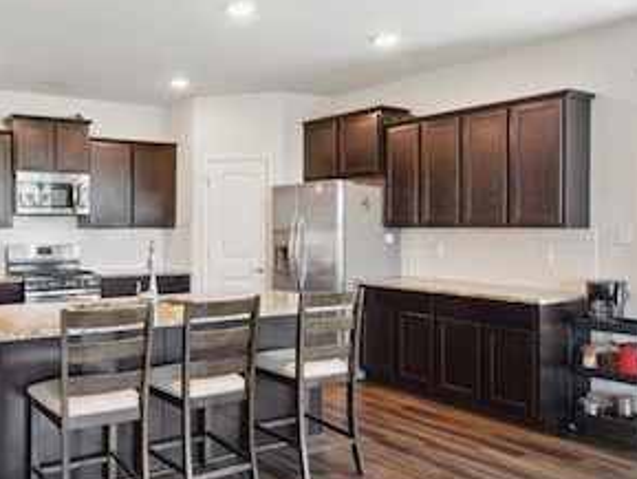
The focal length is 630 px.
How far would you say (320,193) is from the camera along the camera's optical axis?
5853mm

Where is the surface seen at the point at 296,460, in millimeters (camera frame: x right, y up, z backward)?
(-161, -1315, -3834)

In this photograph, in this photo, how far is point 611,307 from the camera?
476 centimetres

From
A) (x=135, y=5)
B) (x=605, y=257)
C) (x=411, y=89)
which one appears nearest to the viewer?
(x=135, y=5)

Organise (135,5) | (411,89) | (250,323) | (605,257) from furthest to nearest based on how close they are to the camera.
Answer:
(411,89)
(605,257)
(135,5)
(250,323)

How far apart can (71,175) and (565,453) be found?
4.73m

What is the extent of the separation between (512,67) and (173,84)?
2.97m

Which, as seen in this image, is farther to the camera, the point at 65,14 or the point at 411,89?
the point at 411,89

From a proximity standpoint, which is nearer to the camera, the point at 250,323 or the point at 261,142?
the point at 250,323

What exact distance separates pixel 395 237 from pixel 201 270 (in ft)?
6.60

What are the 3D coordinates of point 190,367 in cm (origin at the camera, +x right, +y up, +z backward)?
(-63, -62, -298)

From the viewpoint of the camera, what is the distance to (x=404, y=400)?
17.5ft

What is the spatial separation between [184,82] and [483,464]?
4.12 m

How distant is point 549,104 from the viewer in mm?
4963

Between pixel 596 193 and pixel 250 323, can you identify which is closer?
pixel 250 323

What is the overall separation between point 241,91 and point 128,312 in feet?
14.0

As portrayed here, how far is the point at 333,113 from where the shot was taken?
22.7 ft

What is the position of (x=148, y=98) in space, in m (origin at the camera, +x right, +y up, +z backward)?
(-1.87, 1.55, -6.63)

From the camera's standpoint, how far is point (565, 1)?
4.33m

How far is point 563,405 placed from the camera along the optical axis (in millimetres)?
4855

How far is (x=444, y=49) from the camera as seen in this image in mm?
5323

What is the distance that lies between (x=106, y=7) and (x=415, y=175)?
122 inches

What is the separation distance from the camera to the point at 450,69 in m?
5.94
